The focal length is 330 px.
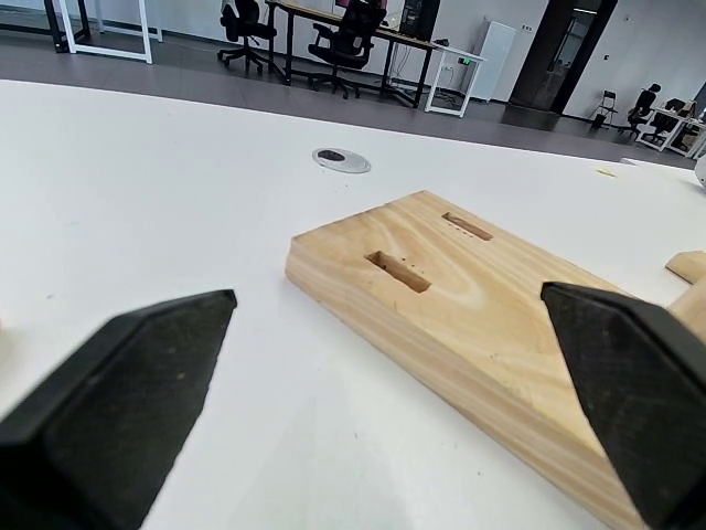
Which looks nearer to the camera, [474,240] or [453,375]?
[453,375]

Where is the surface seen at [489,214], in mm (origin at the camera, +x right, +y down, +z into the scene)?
(118, -68, 343)

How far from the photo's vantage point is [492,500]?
0.124 metres

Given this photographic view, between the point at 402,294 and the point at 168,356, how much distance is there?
10.9cm

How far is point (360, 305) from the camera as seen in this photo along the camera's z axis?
0.161 m

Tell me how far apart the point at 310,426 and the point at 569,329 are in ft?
0.314

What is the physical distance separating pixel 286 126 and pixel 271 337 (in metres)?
0.318

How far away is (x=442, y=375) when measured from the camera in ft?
0.479

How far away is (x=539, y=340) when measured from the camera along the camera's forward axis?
0.157 m

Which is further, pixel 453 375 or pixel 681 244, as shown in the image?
pixel 681 244

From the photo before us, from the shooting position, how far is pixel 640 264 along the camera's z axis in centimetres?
33.8

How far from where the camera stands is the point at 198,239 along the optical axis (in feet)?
0.654

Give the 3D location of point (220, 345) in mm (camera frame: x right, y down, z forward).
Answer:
(-41, 17, 89)

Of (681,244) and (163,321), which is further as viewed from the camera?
(681,244)

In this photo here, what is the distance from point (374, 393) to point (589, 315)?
95 millimetres

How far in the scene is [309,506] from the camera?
0.350ft

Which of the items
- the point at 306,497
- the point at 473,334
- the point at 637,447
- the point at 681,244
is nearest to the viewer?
the point at 637,447

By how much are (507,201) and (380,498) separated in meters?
0.356

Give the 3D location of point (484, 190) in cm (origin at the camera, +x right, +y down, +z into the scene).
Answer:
(13.1, -10.7, 39.6)

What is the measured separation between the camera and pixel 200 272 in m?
0.178

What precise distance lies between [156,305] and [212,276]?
0.374 ft

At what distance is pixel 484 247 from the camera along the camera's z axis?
0.715 ft

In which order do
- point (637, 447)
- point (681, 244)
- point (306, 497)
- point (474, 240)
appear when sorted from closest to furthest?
point (637, 447)
point (306, 497)
point (474, 240)
point (681, 244)
